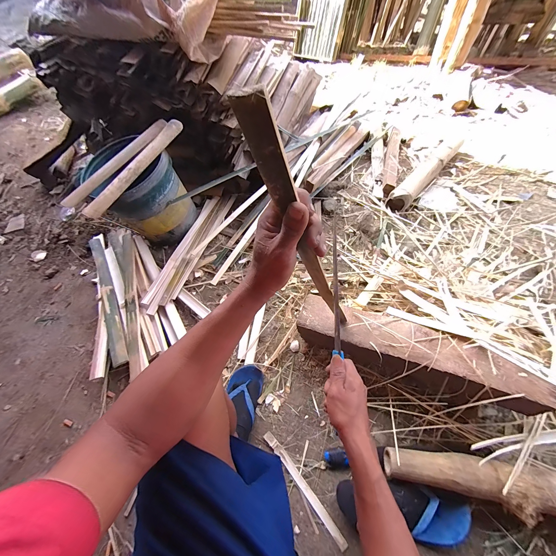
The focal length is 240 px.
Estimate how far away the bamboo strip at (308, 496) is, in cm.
62.1
